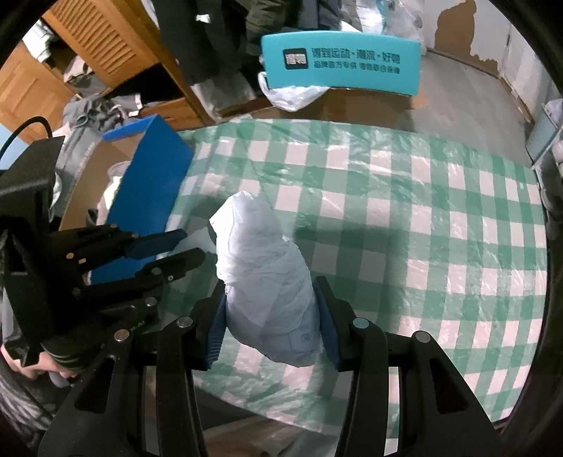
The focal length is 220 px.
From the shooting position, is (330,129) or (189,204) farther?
(189,204)

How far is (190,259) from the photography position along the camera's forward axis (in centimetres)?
16.0

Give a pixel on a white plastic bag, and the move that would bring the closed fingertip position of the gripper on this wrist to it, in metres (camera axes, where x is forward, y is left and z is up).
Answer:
[292,95], offset (0.294, -0.044, 0.333)

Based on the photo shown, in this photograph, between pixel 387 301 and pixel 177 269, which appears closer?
pixel 177 269

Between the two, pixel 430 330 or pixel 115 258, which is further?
pixel 430 330

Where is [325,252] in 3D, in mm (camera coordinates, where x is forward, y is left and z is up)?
(252, -63, -30)

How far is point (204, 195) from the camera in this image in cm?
30.2

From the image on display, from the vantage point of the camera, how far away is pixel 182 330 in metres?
0.070

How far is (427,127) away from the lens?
0.637 meters

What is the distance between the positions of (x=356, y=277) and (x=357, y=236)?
5.0 centimetres

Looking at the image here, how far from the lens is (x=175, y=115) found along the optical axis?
2.743 ft

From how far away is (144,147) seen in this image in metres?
0.251

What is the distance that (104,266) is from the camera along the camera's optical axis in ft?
0.680

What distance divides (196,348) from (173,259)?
0.097 m

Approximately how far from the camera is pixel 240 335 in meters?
0.091

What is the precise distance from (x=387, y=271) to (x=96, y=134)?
0.917 metres

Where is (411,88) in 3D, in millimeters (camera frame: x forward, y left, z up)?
(325, -302, 301)

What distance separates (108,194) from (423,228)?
1.561 feet
